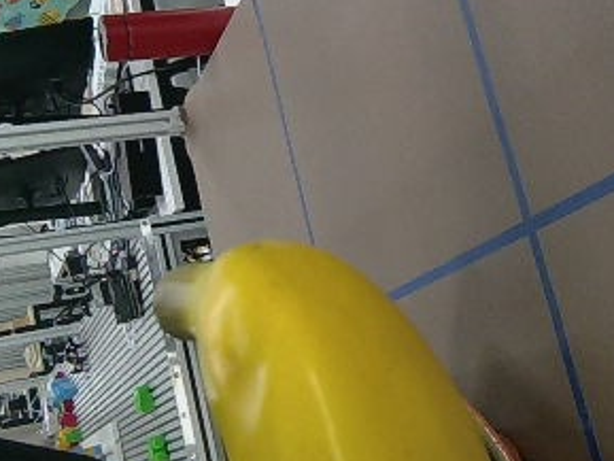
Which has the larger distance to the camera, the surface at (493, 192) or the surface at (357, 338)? The surface at (493, 192)
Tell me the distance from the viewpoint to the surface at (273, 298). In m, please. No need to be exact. 0.16 metres
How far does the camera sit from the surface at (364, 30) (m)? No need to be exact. 0.86 metres
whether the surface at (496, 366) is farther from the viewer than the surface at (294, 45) No
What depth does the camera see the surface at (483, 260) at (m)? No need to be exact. 0.73 metres
